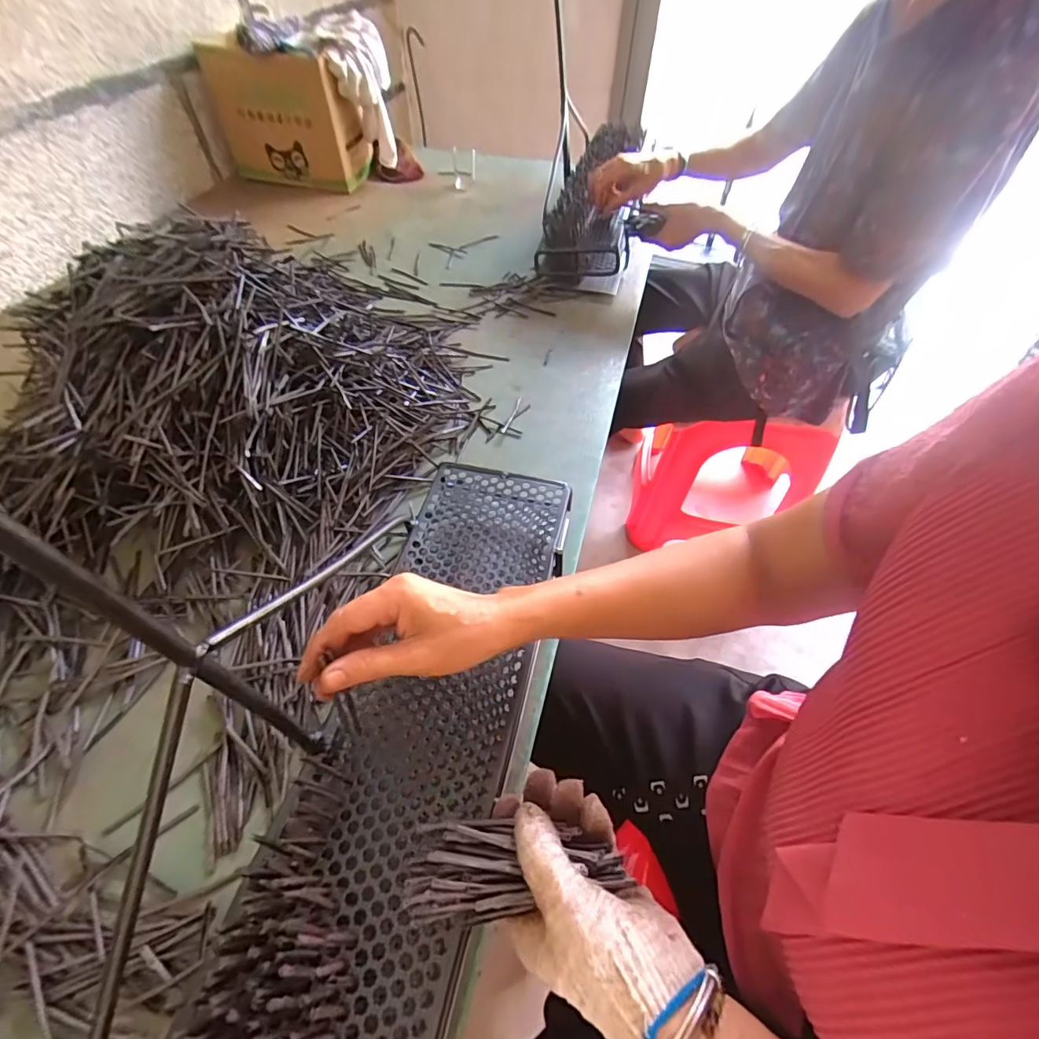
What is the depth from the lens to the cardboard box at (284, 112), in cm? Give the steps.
Edges: (195, 43), (367, 176)
Physical size across the view ≈ 49.8 cm
Apparent size = √((367 − 195)² + (176 − 43)²) = 217 px
Focal length ≈ 490 px
Depth = focal length × physical size ÷ apparent size = 490 × 49.8 ÷ 217 = 112.5 cm
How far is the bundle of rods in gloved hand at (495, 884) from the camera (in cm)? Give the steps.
Edges: (403, 896), (636, 881)
Physical size across the view ≈ 14.4 cm
Apparent size = √((636 − 403)² + (896 − 881)²) = 233 px
Depth = focal length × physical size ÷ apparent size = 490 × 14.4 ÷ 233 = 30.3 cm
